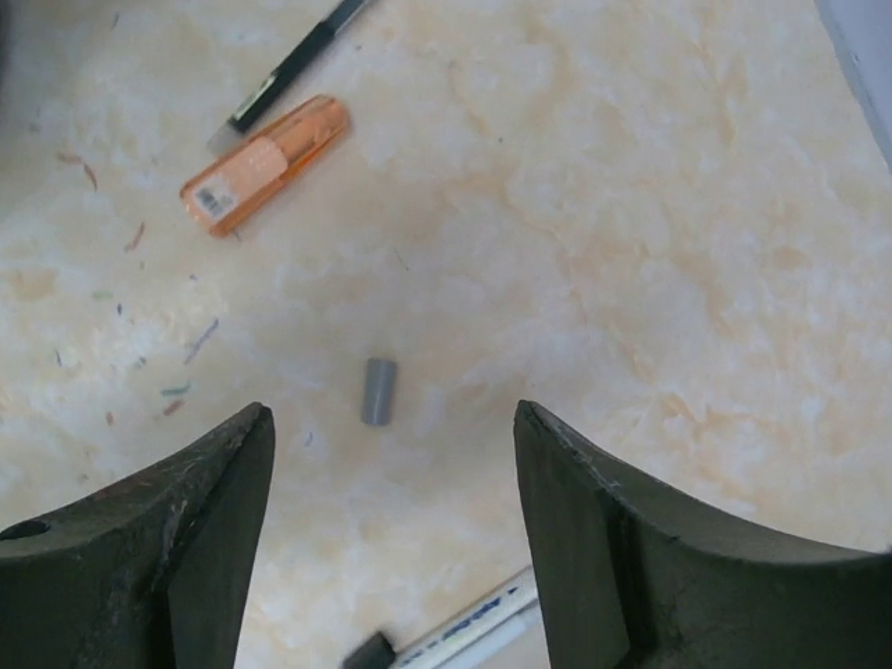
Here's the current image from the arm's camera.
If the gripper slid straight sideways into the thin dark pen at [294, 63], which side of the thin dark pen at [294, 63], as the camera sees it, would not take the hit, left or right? left
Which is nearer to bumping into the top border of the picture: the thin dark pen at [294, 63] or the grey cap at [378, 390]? the thin dark pen
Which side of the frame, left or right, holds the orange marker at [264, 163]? left
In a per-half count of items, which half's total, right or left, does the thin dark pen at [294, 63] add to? left
